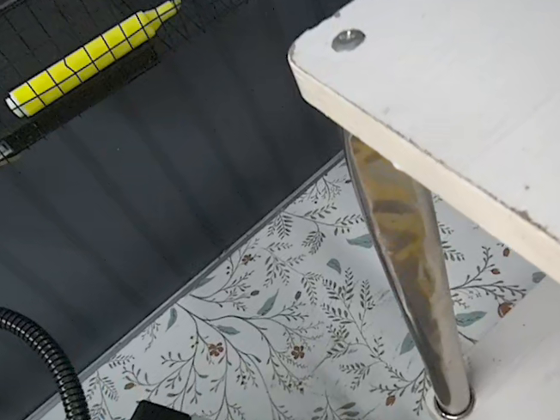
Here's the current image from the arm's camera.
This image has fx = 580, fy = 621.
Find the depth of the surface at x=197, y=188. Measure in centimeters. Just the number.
68.5
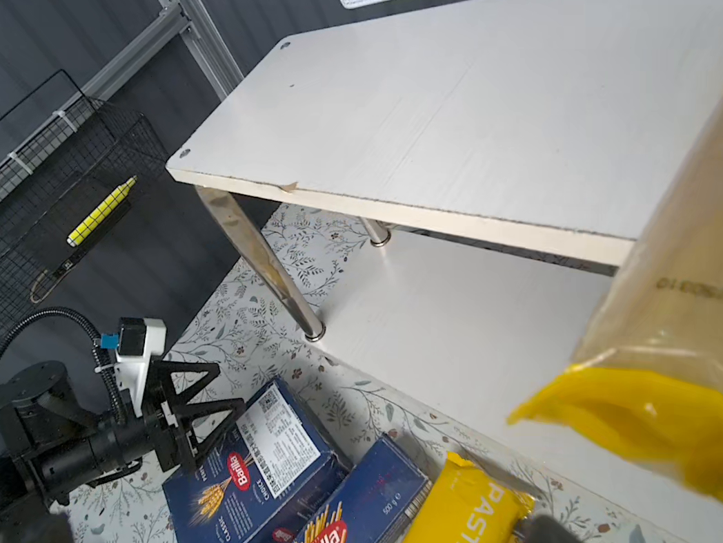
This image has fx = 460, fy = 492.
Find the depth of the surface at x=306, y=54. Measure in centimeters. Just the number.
44.3
